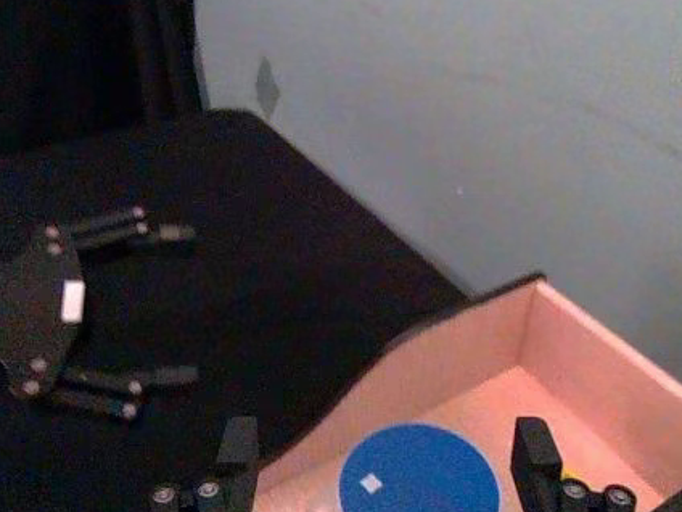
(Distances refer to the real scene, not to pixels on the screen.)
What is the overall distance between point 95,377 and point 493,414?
182mm

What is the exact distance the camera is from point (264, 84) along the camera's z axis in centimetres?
73.5

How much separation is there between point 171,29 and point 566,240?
653 mm

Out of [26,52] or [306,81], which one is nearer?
[306,81]

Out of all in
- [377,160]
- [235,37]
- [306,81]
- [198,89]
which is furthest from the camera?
[198,89]

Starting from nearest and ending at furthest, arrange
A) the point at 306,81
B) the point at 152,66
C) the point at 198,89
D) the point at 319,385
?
1. the point at 319,385
2. the point at 306,81
3. the point at 152,66
4. the point at 198,89

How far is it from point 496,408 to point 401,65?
0.29 m

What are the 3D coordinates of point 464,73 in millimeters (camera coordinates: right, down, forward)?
(84, -125, 426)

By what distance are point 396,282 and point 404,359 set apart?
0.25 metres

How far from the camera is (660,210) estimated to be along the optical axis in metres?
0.33

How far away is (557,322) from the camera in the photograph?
0.29 metres

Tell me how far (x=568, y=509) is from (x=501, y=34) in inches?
12.54

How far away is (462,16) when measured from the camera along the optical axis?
0.41 m

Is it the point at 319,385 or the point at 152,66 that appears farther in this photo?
the point at 152,66

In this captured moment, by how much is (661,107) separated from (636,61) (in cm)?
2.6

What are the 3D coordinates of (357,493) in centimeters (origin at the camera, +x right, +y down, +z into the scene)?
(0.6, 7.6, 20.5)

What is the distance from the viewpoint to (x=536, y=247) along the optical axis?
42.2 centimetres

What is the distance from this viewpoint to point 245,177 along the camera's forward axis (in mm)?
654

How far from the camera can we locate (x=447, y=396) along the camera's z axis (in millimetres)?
306

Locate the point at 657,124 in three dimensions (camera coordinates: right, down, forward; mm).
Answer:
(159, -66, 312)

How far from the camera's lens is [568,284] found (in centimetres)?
40.8

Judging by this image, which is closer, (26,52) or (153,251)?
(153,251)

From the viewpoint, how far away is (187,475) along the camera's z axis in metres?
0.37
